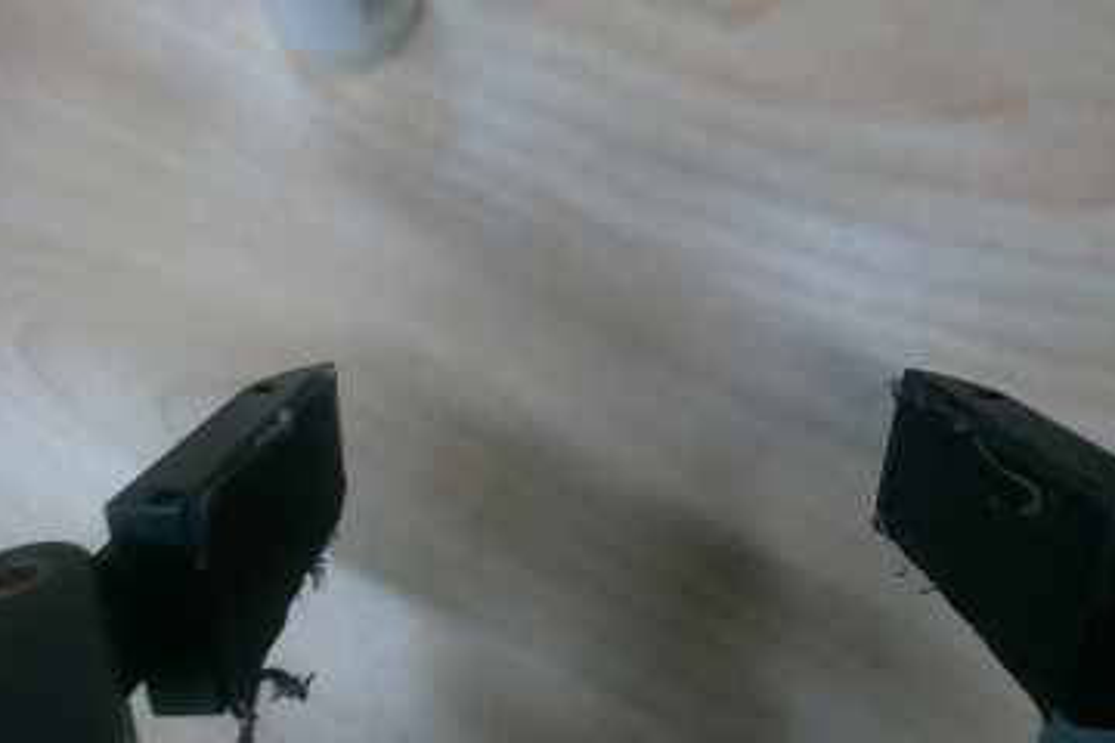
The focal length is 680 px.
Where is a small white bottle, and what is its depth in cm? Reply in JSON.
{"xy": [342, 38], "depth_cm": 13.4}
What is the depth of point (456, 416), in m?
0.125
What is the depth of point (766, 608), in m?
0.121
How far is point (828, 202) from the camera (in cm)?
13.3
